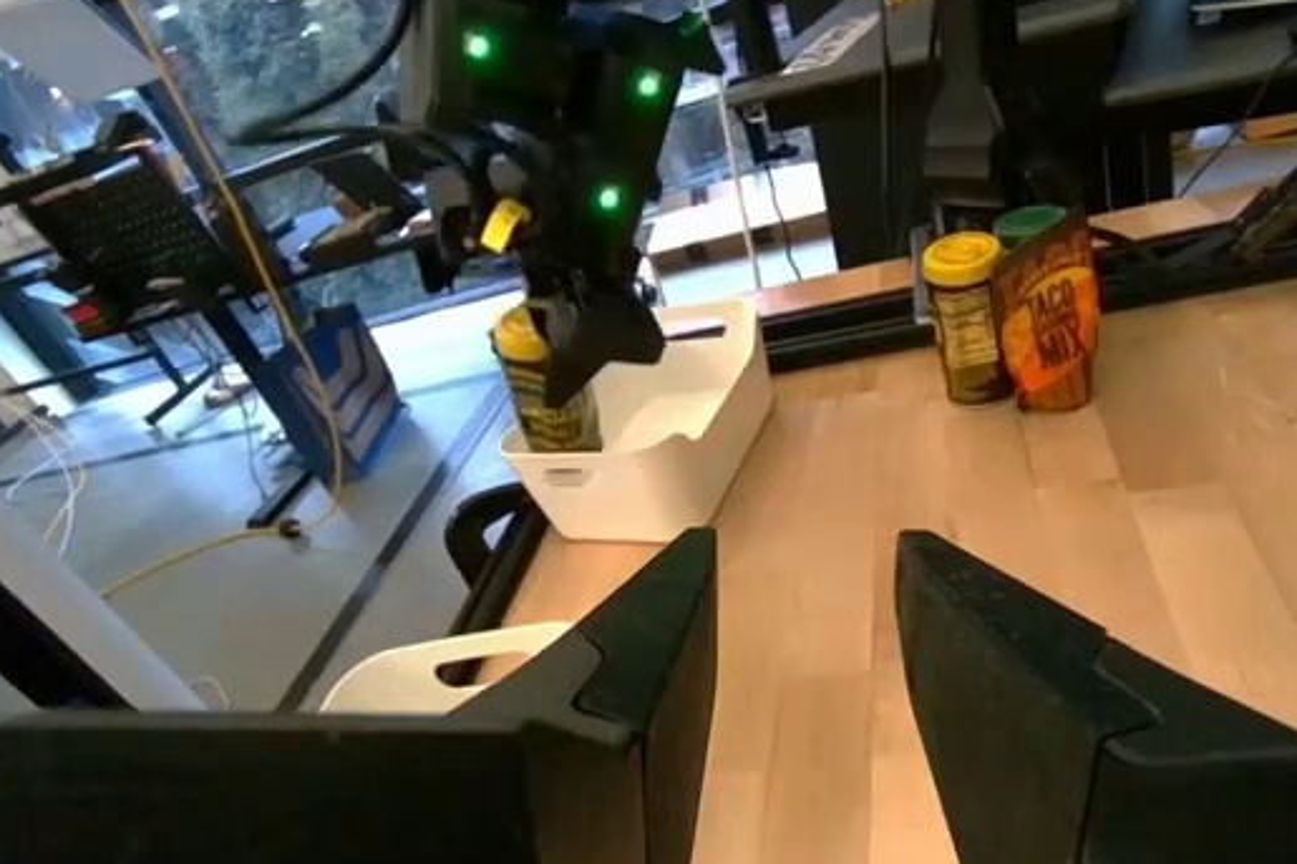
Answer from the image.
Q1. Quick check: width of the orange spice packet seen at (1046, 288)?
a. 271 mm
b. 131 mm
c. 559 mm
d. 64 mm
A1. d

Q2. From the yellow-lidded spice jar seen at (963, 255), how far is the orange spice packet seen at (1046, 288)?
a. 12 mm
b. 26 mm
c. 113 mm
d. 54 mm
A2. d

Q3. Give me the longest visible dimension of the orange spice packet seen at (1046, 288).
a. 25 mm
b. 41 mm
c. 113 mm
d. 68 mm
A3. c

